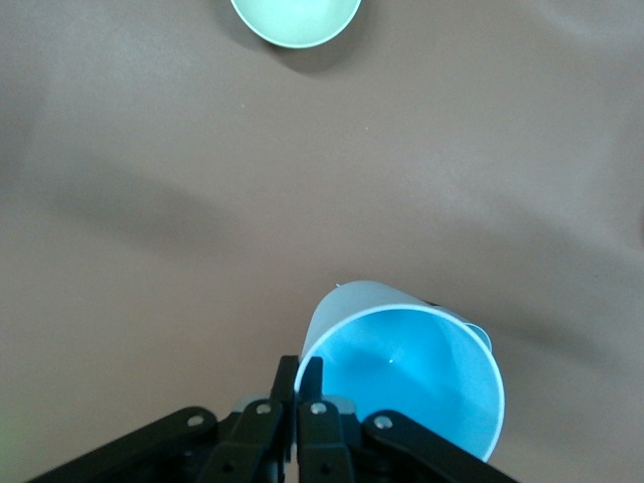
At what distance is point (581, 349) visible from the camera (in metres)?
0.545

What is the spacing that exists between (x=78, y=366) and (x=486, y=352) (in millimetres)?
517

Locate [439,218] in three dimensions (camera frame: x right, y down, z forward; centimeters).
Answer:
(14.2, -3.4, 48.7)

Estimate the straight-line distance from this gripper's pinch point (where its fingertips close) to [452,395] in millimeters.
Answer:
65

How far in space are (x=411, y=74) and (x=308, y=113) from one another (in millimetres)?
126

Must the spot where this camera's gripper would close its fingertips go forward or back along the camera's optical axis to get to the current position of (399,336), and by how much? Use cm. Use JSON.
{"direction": "forward", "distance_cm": 4.6}

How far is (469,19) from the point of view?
44.0 cm

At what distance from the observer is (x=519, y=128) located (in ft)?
1.547

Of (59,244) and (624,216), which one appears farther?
(624,216)

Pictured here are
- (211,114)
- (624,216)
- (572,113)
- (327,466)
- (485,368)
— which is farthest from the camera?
(624,216)

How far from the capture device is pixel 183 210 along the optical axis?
1.500ft

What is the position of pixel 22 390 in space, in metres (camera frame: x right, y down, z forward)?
(-0.380, 0.182, 0.486)

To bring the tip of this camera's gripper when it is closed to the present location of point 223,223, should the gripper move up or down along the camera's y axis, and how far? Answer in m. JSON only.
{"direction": "up", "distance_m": 0.088}

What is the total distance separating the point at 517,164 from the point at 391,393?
39.2cm

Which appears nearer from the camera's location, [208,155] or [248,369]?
[208,155]

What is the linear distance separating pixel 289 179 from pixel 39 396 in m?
0.419

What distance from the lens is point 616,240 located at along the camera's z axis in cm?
51.5

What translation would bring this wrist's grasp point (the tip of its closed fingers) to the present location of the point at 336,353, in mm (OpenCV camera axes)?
(17, -2, 54)

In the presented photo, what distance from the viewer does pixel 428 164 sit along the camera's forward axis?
47.1 cm

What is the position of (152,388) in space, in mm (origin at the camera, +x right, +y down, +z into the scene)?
(-223, 185, 501)

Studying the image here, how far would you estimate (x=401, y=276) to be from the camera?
1.635 ft

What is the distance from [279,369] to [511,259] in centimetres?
44.5

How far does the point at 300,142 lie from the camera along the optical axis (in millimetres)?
452

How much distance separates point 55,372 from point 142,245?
0.202 metres

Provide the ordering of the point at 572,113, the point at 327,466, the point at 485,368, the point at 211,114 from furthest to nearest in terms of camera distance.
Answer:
the point at 572,113 > the point at 211,114 > the point at 485,368 > the point at 327,466

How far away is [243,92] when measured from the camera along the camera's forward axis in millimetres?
435

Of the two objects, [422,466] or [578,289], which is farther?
[578,289]
